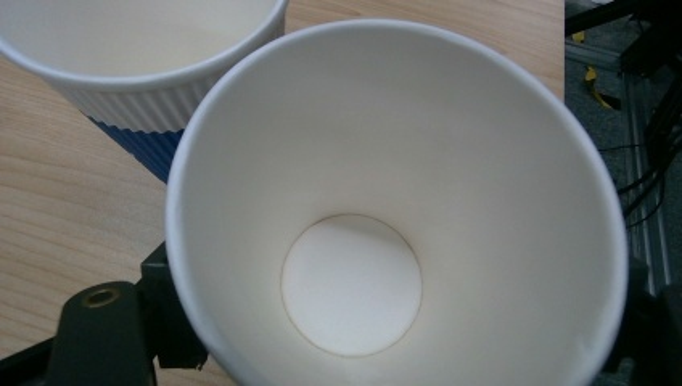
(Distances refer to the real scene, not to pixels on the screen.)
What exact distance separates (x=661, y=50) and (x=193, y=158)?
1406 millimetres

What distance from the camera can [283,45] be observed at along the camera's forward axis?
72 mm

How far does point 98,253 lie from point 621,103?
132.6 cm

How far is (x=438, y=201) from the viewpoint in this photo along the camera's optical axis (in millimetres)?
103

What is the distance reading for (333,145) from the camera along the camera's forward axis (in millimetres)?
99

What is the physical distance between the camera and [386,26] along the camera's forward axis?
76mm

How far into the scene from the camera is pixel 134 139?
0.105 m

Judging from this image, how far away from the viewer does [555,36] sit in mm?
233

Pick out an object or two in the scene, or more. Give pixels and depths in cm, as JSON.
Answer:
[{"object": "white paper cup", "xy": [386, 217], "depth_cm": 13.2}]

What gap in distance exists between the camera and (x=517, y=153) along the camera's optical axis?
0.259 ft

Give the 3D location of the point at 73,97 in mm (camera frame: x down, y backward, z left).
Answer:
(-24, -89, 68)

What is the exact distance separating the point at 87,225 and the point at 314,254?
10.7cm

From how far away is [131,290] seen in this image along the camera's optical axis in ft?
0.201

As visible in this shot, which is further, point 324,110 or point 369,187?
point 369,187

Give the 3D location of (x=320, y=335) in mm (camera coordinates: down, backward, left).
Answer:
(47, -114, 6)

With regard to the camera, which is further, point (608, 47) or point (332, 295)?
point (608, 47)

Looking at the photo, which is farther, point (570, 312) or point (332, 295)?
point (332, 295)

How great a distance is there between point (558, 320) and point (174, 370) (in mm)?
133
